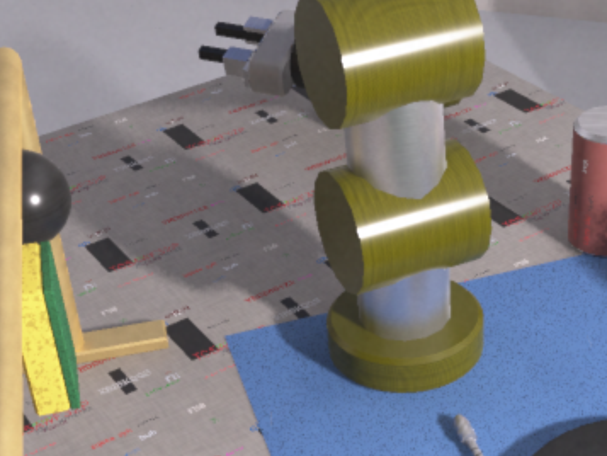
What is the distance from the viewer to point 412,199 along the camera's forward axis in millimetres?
922

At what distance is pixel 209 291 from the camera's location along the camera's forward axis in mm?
1127

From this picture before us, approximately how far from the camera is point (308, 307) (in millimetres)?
1096

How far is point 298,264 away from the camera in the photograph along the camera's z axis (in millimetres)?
1154

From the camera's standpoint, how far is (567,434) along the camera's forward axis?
2.969ft

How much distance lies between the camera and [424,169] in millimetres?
916

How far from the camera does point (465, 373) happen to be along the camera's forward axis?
99.2cm

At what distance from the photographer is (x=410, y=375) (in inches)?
38.20

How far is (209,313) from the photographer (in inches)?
43.25
